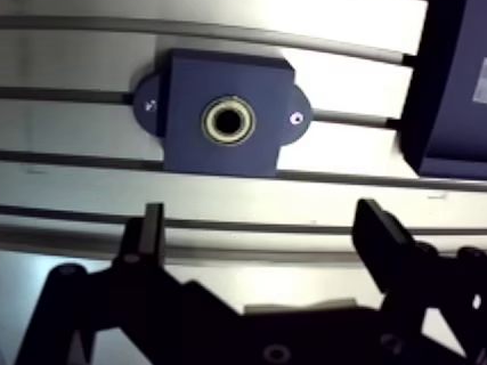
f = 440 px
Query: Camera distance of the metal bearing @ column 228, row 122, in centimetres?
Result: 27.2 cm.
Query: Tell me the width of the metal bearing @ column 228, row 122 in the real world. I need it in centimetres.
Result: 3.3 cm.
